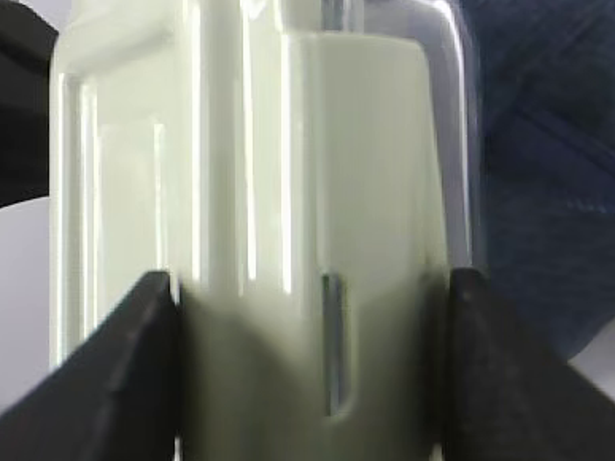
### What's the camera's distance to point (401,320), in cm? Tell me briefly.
Estimated at 9.8 cm.

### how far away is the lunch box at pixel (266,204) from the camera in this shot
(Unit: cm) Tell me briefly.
The camera is 9.3 cm from the lunch box at pixel (266,204).

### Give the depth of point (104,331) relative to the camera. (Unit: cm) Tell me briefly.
Roughly 9.8 cm.

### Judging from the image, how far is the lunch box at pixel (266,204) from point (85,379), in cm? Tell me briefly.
Approximately 2.8 cm.

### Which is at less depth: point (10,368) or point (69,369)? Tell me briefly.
It looks like point (69,369) is nearer.

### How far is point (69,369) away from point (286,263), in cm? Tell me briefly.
Best guess: 2.7 cm.

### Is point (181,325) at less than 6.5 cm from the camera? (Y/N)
N

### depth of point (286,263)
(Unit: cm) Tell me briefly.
Around 9.1 cm.

